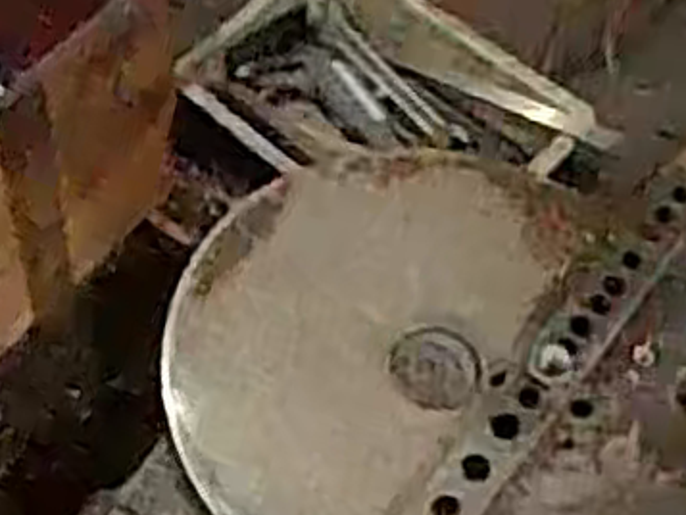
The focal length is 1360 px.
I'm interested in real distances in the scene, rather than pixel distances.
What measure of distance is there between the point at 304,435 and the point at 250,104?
0.260m

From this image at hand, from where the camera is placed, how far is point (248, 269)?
511mm

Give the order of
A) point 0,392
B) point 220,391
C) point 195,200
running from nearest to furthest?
point 220,391 < point 0,392 < point 195,200

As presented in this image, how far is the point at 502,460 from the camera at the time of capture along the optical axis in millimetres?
469

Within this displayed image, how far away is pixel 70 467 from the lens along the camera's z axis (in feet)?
2.036

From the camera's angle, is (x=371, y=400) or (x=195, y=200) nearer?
(x=371, y=400)

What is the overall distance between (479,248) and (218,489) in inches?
5.29

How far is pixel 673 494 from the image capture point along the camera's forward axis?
48.1 cm

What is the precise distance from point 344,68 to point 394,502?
1.025 ft

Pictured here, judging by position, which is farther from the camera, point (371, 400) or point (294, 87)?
point (294, 87)

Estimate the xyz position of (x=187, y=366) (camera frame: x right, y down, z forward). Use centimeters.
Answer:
(-5.5, 3.9, 48.5)

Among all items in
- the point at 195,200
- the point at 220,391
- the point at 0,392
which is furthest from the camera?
the point at 195,200

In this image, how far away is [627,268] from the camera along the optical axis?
1.690 feet

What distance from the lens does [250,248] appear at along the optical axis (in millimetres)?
514

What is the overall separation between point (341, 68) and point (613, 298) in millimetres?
258

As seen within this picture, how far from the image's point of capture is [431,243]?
52.2cm

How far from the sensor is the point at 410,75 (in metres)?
0.719

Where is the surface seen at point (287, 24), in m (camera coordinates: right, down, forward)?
(-0.029, -0.123, 0.719)

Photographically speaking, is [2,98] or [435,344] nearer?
[435,344]

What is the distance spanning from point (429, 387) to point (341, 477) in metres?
0.047

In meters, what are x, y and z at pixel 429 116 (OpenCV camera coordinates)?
(0.043, -0.072, 0.708)

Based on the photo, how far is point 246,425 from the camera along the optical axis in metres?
0.477

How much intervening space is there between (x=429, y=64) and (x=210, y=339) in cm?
27.7
